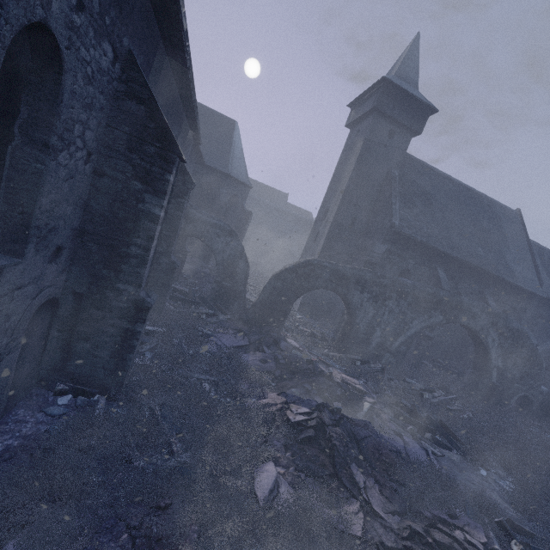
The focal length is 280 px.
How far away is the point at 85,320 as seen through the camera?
518cm

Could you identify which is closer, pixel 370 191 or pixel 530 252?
pixel 370 191

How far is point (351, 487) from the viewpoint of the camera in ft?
16.7

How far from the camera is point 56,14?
2.82 m

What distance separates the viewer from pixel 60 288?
490 centimetres

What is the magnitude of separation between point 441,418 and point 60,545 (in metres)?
10.9

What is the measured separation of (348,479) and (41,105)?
7.43m

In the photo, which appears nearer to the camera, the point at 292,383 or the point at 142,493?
the point at 142,493

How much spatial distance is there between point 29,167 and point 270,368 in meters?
7.48

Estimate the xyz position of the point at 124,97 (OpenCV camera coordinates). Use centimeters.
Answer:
(-247, -291, 450)

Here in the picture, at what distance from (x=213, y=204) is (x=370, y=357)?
52.7ft

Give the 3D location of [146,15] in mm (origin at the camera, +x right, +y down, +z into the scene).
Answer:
(-2181, -4398, 4668)

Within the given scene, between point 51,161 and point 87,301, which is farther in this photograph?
point 87,301

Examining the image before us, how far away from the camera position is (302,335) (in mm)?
13711

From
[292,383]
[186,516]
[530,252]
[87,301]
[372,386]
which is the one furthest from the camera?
[530,252]

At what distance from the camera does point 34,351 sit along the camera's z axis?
15.6 feet

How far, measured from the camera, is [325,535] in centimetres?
413

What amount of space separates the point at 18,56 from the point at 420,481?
391 inches

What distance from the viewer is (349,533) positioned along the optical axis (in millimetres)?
4324

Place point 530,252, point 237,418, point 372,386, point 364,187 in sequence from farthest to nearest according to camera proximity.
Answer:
point 530,252 > point 364,187 > point 372,386 > point 237,418

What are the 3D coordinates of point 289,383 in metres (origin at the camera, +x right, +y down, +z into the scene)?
(0.42, 3.26, 8.23)

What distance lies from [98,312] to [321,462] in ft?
17.2

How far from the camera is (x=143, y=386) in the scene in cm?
574
